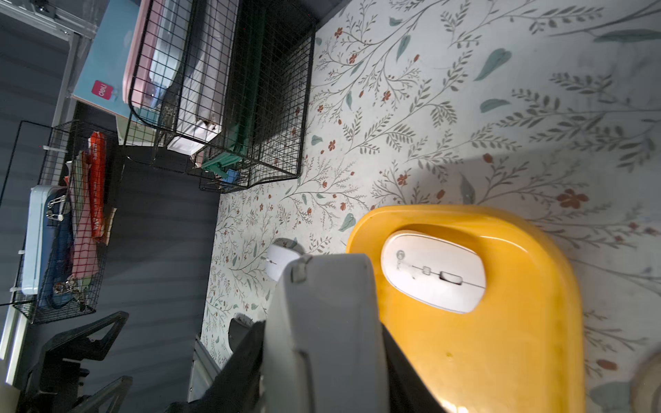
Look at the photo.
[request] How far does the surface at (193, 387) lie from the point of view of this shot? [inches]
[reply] 27.1 inches
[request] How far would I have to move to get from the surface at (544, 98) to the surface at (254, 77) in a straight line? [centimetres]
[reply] 39.3 centimetres
